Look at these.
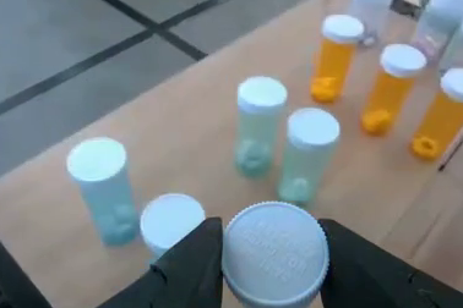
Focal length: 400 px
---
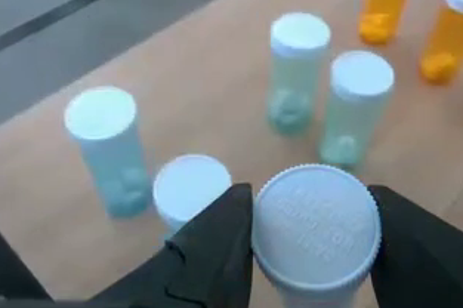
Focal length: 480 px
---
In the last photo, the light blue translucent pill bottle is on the right.
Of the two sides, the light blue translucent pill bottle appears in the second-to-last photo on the right.
